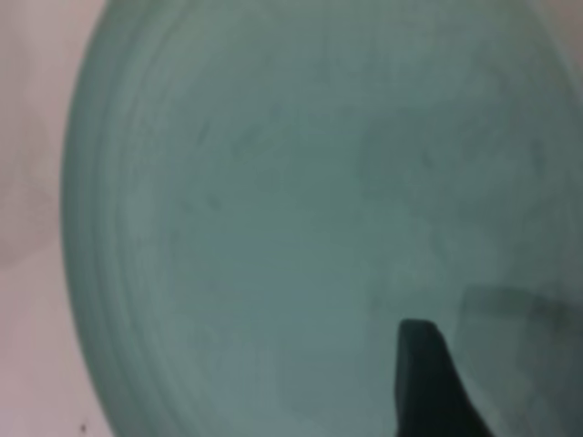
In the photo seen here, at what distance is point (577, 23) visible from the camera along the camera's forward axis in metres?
0.118

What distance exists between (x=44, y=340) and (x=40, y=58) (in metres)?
0.139

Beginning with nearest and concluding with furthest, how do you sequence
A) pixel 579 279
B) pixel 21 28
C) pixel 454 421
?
pixel 454 421, pixel 579 279, pixel 21 28

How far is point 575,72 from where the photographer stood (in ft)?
0.392

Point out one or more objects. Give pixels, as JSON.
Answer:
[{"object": "green plate", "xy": [301, 209]}]

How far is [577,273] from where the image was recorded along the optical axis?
124 millimetres

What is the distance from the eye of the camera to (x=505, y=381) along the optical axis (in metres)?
0.136

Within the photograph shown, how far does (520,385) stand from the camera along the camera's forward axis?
134 mm

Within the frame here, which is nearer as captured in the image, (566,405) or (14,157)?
(566,405)

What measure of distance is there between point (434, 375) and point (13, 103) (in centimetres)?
25.8

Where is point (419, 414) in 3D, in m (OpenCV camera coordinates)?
(0.021, 0.030, 0.088)

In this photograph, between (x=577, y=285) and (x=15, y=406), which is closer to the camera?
(x=577, y=285)

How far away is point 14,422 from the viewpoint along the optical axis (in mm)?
317

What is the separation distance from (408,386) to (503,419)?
5.3cm

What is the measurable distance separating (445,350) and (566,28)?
0.074m

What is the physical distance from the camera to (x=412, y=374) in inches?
3.97

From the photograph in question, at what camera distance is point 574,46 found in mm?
119

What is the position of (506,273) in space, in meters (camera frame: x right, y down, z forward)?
(0.052, 0.012, 0.133)
